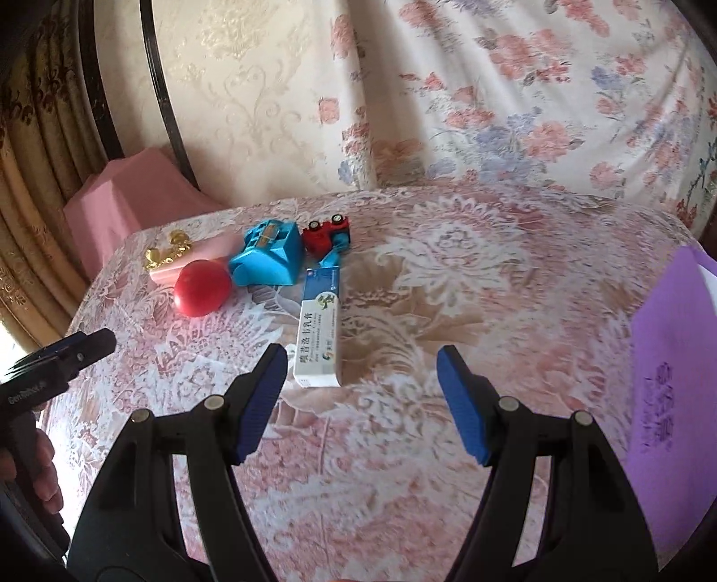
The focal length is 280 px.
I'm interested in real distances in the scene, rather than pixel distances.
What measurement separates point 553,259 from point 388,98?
43.6cm

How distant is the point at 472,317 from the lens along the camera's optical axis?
23.3cm

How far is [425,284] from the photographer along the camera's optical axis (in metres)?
0.266

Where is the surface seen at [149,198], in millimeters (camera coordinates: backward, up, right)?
(-538, 209, -555)

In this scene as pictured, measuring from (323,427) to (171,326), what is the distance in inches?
8.41

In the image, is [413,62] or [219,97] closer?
[413,62]

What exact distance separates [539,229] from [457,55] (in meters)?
0.380

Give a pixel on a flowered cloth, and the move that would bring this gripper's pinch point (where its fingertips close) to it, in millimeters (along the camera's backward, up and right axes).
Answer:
[538, 90], offset (-266, 440, 376)

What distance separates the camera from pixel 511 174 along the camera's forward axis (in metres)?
0.558

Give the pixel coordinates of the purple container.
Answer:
(668,358)

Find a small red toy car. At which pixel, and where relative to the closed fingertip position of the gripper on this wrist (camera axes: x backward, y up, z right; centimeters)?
(325, 233), offset (-16.2, 8.5, -4.1)

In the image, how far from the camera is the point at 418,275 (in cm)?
27.5

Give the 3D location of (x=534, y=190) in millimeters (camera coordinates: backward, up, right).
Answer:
(-378, 147, 287)

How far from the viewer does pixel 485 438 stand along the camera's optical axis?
62 millimetres

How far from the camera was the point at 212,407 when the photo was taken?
69 mm

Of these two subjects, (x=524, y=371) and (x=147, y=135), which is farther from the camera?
(x=147, y=135)

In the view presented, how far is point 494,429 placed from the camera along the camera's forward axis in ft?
0.214

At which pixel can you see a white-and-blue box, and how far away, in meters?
(318, 336), 0.211 meters

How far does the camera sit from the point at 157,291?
30.2cm

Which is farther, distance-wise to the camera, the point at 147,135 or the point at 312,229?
the point at 147,135

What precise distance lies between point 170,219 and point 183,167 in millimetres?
197
